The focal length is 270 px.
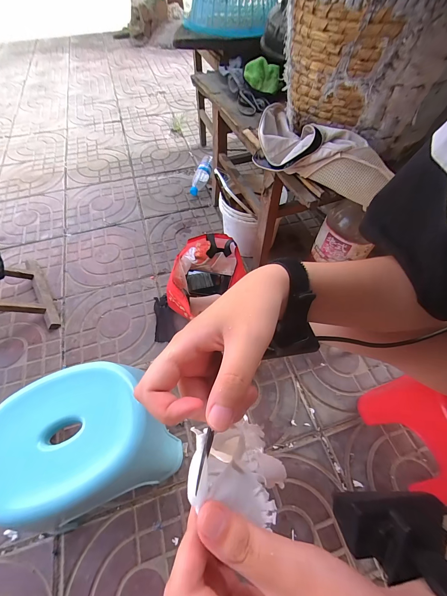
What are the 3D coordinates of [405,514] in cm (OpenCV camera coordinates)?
(12.5, 14.8, 18.2)

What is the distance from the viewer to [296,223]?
1107 mm

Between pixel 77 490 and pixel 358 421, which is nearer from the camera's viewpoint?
pixel 77 490

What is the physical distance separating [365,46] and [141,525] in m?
0.982

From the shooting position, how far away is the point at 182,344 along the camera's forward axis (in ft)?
0.556

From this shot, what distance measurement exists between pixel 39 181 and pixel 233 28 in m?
1.045

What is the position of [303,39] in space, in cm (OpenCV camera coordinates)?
(14.2, -46.0, 47.3)

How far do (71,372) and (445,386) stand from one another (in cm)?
63.8

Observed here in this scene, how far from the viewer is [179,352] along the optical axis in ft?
0.545

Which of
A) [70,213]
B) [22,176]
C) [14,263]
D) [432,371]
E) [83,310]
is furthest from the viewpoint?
[22,176]

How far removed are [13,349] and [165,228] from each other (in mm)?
657

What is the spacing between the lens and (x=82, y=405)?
0.491m

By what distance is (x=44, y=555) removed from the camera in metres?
0.557

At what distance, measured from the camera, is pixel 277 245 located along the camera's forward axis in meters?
1.026

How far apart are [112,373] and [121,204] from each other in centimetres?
90.5

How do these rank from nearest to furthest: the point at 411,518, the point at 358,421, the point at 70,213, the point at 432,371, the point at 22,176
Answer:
the point at 411,518 → the point at 432,371 → the point at 358,421 → the point at 70,213 → the point at 22,176

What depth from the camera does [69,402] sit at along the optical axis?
48.8cm

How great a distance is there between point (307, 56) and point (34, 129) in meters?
1.771

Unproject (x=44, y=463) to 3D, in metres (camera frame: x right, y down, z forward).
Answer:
(-0.294, 0.272, 0.436)

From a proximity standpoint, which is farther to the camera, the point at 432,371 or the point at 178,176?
the point at 178,176

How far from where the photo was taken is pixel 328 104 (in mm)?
493

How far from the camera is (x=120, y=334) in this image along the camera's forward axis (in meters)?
0.812

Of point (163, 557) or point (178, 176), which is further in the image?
point (178, 176)
